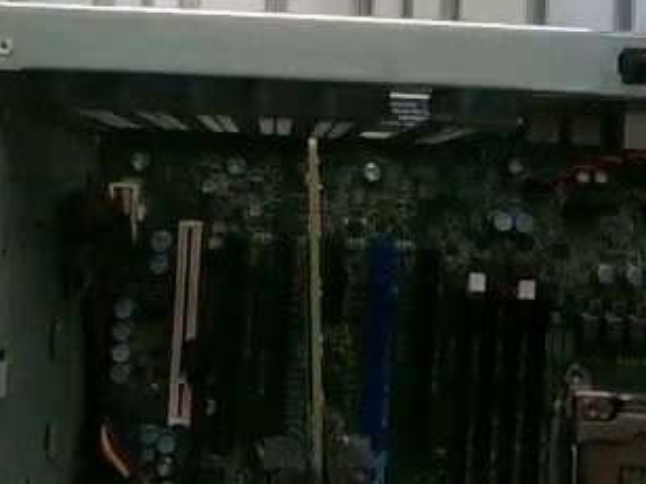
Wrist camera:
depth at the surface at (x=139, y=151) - 14 inches.
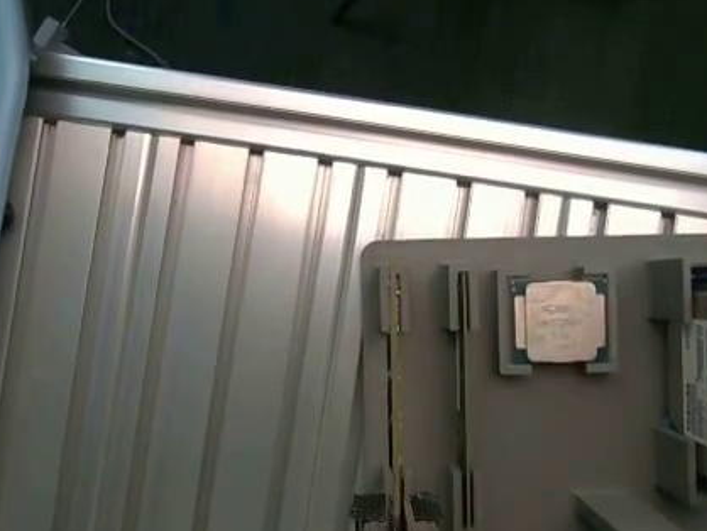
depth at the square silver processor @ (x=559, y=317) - 14 inches.
